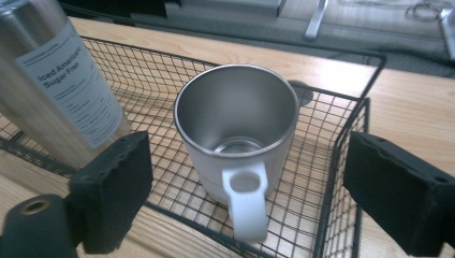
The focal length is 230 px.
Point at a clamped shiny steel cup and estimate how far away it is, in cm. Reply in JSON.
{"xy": [236, 109], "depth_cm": 22.1}
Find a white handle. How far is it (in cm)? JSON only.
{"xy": [245, 183], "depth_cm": 15.0}
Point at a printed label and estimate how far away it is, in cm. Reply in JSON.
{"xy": [59, 66], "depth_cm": 17.7}
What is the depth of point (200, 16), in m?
1.698
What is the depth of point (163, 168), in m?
0.251
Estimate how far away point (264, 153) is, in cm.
13.7
